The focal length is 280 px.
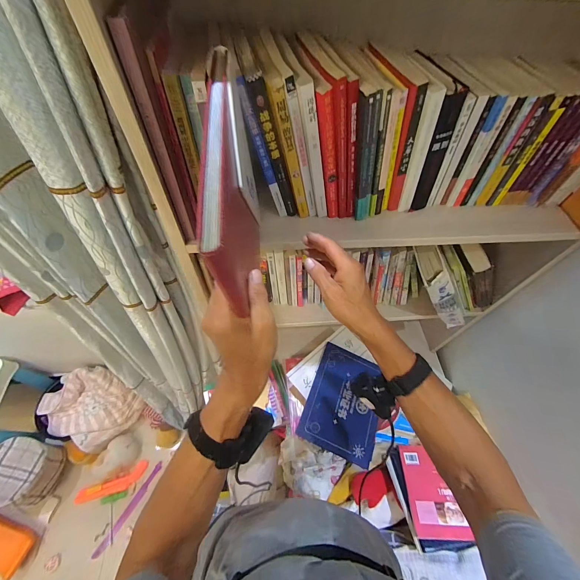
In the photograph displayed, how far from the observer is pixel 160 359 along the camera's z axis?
90.4cm

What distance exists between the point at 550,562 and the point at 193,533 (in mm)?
350

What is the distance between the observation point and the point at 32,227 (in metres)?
0.497

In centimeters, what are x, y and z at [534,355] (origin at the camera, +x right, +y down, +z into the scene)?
(63.3, 16.9, 73.8)

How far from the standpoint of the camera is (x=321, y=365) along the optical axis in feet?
3.045

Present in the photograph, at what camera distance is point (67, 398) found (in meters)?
1.629

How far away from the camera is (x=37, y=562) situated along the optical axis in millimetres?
1368

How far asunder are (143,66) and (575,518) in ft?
4.046

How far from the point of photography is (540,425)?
751mm

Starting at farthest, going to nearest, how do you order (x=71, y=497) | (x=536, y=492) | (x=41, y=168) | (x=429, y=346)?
(x=71, y=497) → (x=429, y=346) → (x=536, y=492) → (x=41, y=168)

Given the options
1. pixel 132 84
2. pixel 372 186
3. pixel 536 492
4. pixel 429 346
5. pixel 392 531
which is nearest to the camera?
pixel 132 84

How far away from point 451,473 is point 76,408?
6.483 feet

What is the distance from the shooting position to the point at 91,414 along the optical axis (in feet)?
5.194

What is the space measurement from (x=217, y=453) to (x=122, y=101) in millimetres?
404

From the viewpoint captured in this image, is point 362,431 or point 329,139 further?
point 362,431

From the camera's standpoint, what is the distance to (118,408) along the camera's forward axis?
1.632 meters

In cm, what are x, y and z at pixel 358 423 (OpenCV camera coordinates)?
(20.3, 39.9, 85.1)

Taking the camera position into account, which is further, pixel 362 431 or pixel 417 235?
pixel 362 431

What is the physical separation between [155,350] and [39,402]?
140.0 centimetres

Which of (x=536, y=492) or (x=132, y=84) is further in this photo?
(x=536, y=492)

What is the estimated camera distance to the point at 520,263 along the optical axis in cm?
72.5

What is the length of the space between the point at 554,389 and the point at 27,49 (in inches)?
43.54

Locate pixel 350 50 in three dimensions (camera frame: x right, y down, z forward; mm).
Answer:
(92, -363, 432)
